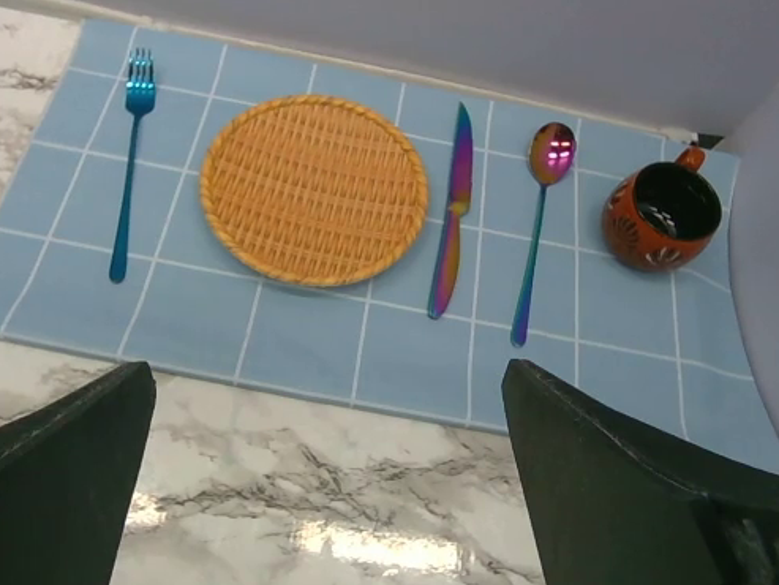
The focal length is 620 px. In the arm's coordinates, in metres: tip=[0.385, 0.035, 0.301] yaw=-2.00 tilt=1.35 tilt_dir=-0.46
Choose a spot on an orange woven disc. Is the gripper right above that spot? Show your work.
Orange woven disc: pixel (312, 195)
Where the gripper would land: (292, 525)
Offset right in the image ≈ 0.007 m
Offset up in the image ≈ 0.246 m
Image right, in the arm's axes = (cos(yaw), sin(yaw)) = (cos(-2.00), sin(-2.00)) = (-0.416, -0.909)
Image up, in the arm's axes = (-sin(yaw), cos(yaw)) = (0.909, -0.416)
Move = offset right × image right + offset up × image up = 0.007 × (-0.416, -0.909) + 0.246 × (0.909, -0.416) = (0.221, -0.109) m
New position = tip + move = (0.385, 0.035) + (0.221, -0.109) = (0.606, -0.074) m
Length of the move = √(0.221² + (-0.109)²) = 0.246 m
Lined up (within 0.02 m)? 0.246 ≥ 0.02, so no
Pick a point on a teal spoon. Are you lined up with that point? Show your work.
Teal spoon: pixel (552, 155)
Where the gripper would land: (292, 525)
Offset right in the image ≈ 0.210 m
Offset up in the image ≈ 0.292 m
Image right, in the arm's axes = (cos(yaw), sin(yaw)) = (cos(-2.00), sin(-2.00)) = (-0.416, -0.909)
Image up, in the arm's axes = (-sin(yaw), cos(yaw)) = (0.909, -0.416)
Move = offset right × image right + offset up × image up = 0.210 × (-0.416, -0.909) + 0.292 × (0.909, -0.416) = (0.178, -0.312) m
New position = tip + move = (0.385, 0.035) + (0.178, -0.312) = (0.563, -0.277) m
Length of the move = √(0.178² + (-0.312)²) = 0.359 m
Lined up (within 0.02 m)? 0.359 ≥ 0.02, so no
